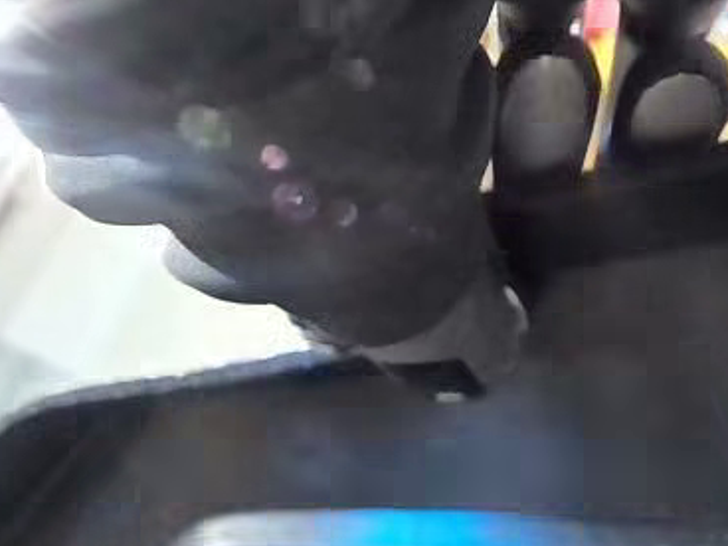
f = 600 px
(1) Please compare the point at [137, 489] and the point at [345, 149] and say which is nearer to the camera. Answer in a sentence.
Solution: That would be the point at [345, 149].
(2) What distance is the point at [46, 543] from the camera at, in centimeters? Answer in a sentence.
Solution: I'd estimate 20.4 cm.
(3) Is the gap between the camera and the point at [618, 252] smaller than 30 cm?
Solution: yes
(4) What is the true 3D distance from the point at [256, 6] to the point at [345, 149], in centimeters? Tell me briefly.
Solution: About 2.4 cm, straight-line.
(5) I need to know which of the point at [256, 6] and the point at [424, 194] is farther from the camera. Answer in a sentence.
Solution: The point at [424, 194] is the farther one.
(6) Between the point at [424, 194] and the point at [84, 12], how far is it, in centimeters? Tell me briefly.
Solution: Looks like 4.8 cm.
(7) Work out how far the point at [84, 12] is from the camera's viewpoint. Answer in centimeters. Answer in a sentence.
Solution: The depth is 4.7 cm.
